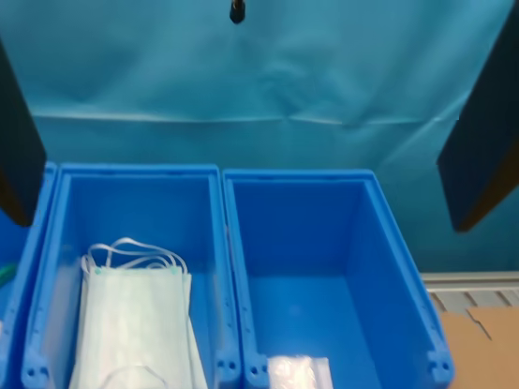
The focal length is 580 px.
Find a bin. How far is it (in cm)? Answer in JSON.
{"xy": [332, 309], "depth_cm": 60.0}
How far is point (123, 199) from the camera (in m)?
0.568
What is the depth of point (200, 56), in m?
0.647
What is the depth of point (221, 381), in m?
0.401
